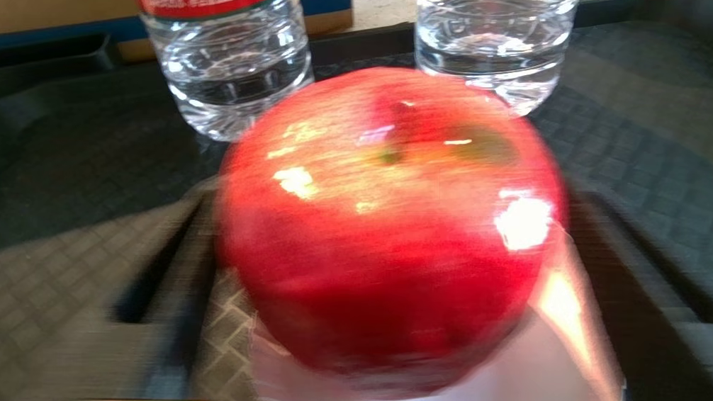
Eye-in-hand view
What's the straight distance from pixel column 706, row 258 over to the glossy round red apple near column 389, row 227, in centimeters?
13.1 centimeters
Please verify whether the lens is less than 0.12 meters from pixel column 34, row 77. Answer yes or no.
no
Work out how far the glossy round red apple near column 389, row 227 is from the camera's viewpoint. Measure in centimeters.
8.0 centimeters
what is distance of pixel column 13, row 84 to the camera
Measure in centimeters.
25.0 centimeters
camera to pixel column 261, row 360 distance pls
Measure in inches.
5.1 inches
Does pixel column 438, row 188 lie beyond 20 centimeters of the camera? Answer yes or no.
no
